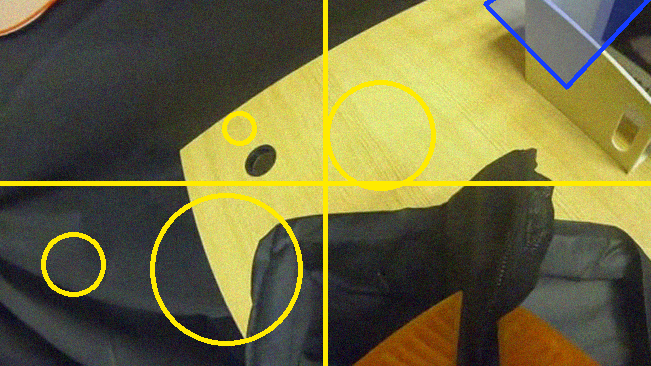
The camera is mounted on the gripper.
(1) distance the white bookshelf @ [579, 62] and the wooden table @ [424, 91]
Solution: 24.2 cm
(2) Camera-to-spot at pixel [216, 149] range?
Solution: 63.5 cm
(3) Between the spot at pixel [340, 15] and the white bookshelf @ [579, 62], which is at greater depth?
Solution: the spot at pixel [340, 15]
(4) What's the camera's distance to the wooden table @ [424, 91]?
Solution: 51.2 cm
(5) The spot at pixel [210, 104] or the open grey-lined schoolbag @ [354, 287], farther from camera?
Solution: the spot at pixel [210, 104]
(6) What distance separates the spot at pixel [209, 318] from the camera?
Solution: 85.8 cm
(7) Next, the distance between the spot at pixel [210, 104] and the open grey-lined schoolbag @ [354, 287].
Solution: 42.7 cm
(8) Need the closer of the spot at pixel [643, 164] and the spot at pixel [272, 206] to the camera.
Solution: the spot at pixel [643, 164]
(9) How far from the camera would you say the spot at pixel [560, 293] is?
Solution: 30.2 cm
